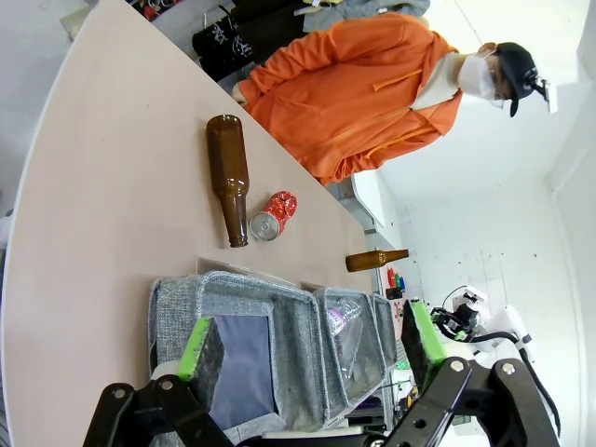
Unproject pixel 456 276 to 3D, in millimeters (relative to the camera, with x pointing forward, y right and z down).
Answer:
(3332, 1708, 511)

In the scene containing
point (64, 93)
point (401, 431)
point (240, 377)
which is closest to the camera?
point (401, 431)

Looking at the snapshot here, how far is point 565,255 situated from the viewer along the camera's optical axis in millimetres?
2765

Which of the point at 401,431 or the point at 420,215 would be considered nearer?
the point at 401,431

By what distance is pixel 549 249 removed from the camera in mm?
2888

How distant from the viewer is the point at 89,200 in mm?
285

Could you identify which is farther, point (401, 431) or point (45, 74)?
point (45, 74)

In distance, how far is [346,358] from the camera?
2.376ft

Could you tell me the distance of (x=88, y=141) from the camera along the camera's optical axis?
0.290 metres

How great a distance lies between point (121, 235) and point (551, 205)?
13.408 ft

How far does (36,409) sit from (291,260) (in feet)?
1.728

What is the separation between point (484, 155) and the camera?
118.73 inches

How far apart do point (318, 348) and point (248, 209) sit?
0.257 metres

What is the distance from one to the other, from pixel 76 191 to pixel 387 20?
0.861 meters

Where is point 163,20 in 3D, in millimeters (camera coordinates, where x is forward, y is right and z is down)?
(1586, -779, -1209)

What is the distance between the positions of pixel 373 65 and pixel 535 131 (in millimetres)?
2810

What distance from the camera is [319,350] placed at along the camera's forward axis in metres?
0.516

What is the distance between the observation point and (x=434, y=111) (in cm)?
90.5

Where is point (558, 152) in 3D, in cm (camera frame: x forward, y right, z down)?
(279.1, 279.8, -82.0)

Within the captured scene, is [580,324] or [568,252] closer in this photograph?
[580,324]

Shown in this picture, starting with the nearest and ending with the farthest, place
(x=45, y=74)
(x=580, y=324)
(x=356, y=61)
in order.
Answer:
1. (x=356, y=61)
2. (x=45, y=74)
3. (x=580, y=324)

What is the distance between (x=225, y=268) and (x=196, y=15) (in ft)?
6.964

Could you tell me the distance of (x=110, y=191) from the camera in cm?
31.0
